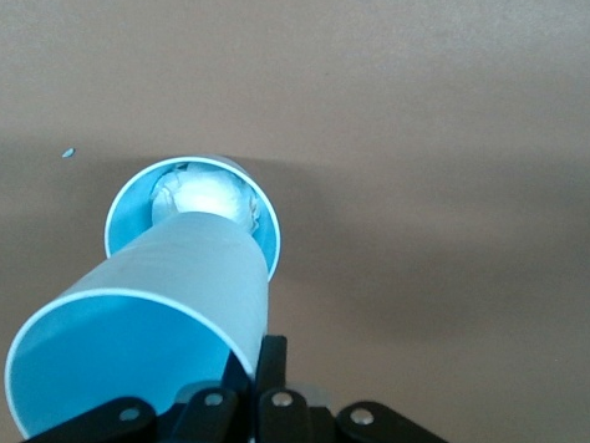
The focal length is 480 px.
Taking depth into account, point [352, 429] and point [550, 42] are 10.5 inches apart.
Along the camera's viewing axis, point [319, 143] is 11.2 inches out.
Point [352, 429] appears at a camera distance of 4.3 inches.
Point [545, 115] has a depth from the camera of 11.4 inches.
As the crow flies, point [167, 360] to point [534, 412] is 11.1 inches.
The z-distance from the camera to point [534, 412] is 13.7 inches.
The camera is separated from point [167, 360] by 7.6 inches.
